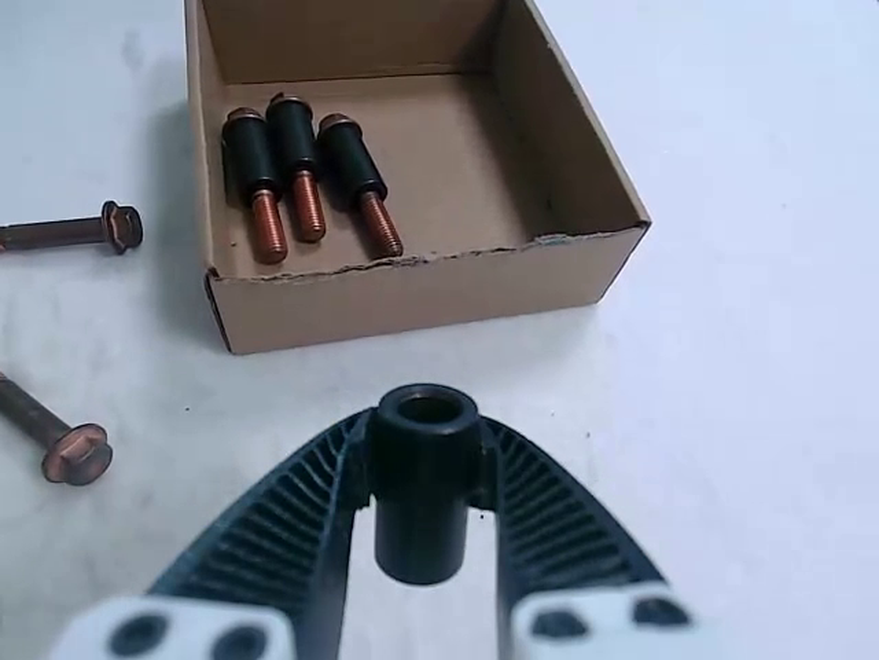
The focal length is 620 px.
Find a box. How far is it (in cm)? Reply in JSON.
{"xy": [412, 297], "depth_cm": 21.8}
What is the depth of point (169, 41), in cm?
31.2
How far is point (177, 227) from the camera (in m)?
0.252
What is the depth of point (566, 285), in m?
0.239
